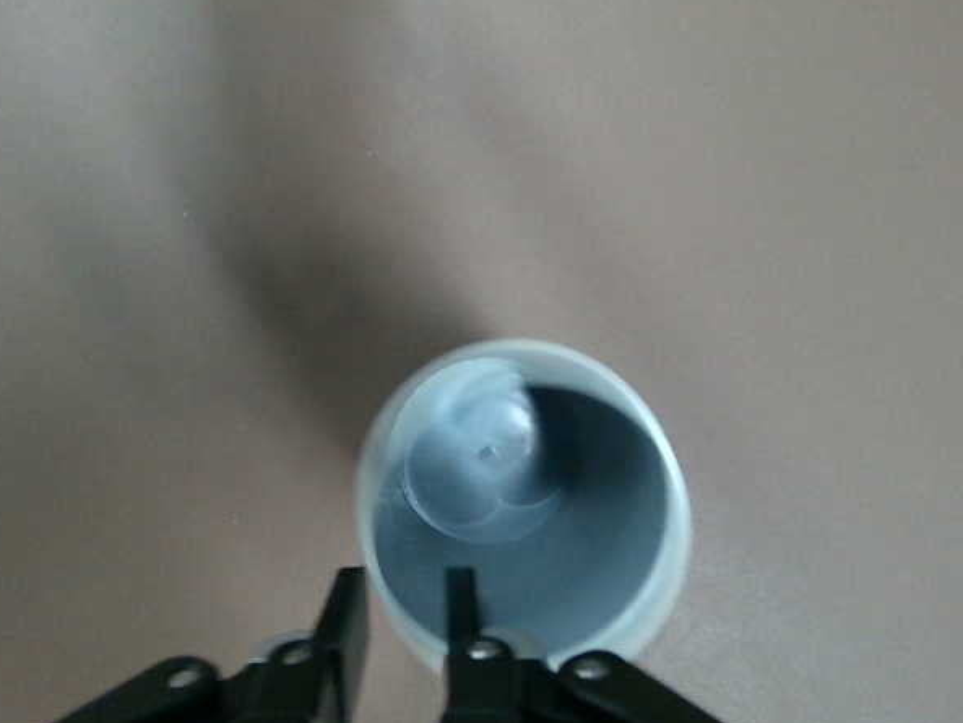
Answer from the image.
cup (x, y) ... (574, 514)
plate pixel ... plate not found
